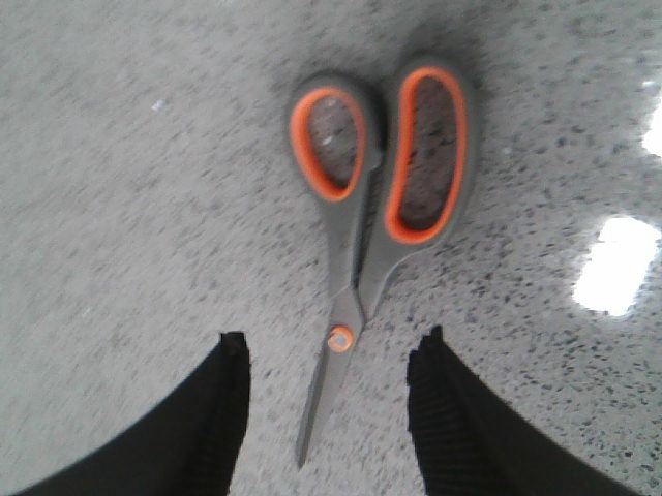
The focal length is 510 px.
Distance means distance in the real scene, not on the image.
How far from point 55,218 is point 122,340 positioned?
77 millimetres

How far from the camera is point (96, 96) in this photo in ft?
0.83

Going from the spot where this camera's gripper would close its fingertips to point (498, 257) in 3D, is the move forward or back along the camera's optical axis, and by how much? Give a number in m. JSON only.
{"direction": "forward", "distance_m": 0.081}

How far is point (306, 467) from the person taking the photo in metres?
0.26

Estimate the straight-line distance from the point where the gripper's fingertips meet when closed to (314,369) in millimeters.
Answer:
133

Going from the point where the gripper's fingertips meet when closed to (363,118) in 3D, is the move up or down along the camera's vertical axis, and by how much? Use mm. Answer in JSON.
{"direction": "up", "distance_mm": 75}

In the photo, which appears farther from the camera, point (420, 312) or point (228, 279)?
point (228, 279)

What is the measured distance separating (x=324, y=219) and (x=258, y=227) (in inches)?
1.55

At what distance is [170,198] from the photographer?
0.25 metres

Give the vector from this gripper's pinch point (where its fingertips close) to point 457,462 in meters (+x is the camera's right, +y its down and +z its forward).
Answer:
(0.021, 0.005, -0.032)

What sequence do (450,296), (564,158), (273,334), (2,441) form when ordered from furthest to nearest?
(2,441) → (273,334) → (450,296) → (564,158)

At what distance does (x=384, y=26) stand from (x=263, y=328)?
14.7 centimetres

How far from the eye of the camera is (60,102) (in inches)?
10.30

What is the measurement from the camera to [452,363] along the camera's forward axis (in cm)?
10.1

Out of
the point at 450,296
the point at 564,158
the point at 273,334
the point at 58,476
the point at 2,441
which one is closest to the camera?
the point at 58,476

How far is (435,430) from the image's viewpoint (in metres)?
0.10

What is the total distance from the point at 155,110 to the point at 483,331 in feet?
0.58

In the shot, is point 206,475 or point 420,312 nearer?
point 206,475

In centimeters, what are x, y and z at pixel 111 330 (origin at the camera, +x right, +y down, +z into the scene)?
(-12.5, 5.8, 29.1)

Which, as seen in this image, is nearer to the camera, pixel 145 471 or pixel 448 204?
pixel 145 471

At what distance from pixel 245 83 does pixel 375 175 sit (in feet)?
0.23

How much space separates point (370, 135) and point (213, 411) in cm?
13.3

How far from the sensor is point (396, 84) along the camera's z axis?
0.614 ft

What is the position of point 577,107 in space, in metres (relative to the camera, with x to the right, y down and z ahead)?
(0.083, -0.040, 0.174)

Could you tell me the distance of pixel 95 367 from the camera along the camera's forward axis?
0.996ft

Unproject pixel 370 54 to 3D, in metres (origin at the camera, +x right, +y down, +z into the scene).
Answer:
(0.015, -0.067, 0.196)

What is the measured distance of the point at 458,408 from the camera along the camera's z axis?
0.277 feet
